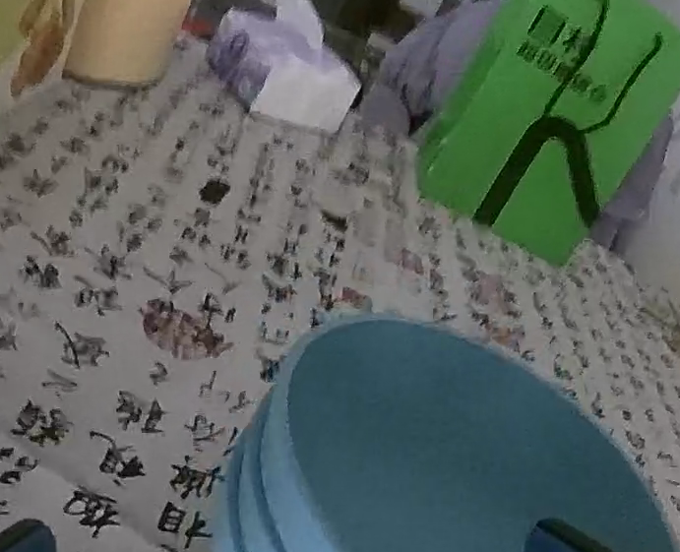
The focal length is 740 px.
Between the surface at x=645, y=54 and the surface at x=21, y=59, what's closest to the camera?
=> surface at x=21, y=59
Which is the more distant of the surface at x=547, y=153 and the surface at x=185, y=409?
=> surface at x=547, y=153
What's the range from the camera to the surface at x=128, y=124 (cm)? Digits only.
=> 54
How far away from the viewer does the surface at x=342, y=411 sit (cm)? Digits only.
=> 26
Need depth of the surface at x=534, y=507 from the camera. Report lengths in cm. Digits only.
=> 27
